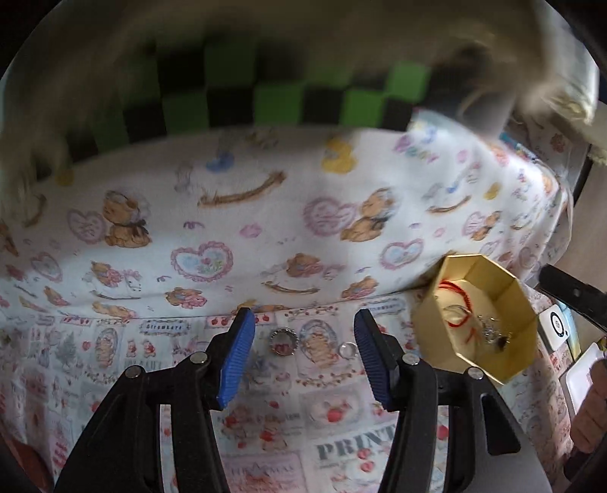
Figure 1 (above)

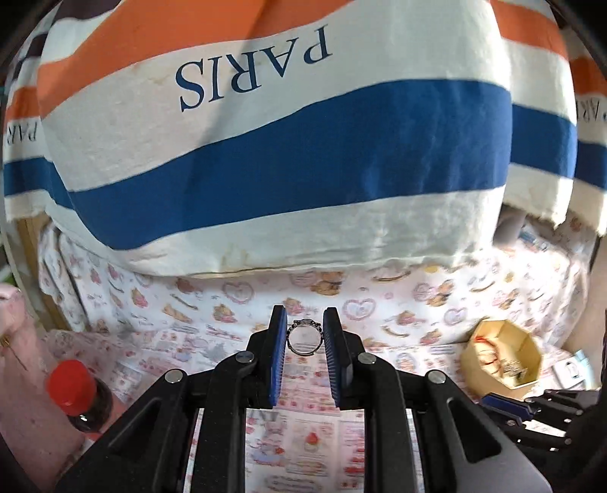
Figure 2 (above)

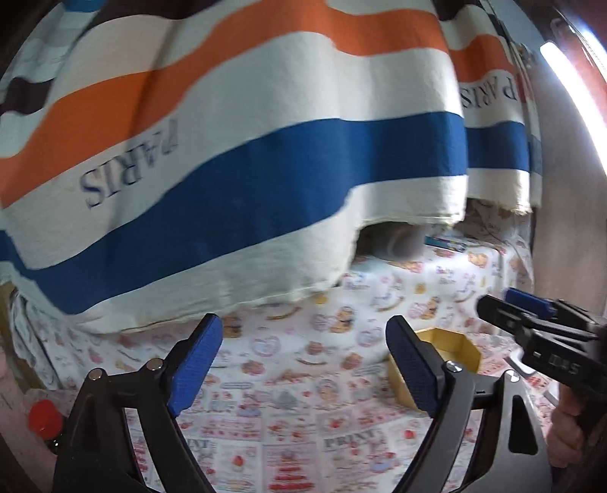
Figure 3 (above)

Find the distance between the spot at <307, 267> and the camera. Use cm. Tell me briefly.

15.6 centimetres from the camera.

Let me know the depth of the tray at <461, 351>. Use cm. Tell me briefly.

Approximately 25.7 centimetres.

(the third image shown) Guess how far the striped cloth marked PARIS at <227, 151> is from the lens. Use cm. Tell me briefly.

About 13.5 centimetres from the camera.

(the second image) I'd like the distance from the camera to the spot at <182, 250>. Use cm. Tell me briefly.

Depth: 18.3 centimetres.

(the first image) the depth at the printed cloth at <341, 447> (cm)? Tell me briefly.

Approximately 10.7 centimetres.

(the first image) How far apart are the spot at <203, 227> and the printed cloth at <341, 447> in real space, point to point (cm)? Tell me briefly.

Approximately 15.4 centimetres.

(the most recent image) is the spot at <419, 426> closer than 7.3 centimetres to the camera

No

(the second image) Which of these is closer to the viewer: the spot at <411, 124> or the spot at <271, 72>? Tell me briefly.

The spot at <411, 124> is closer to the camera.

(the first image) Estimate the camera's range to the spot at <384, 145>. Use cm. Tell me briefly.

It's 9.3 centimetres away.

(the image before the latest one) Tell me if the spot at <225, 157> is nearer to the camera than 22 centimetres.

Yes

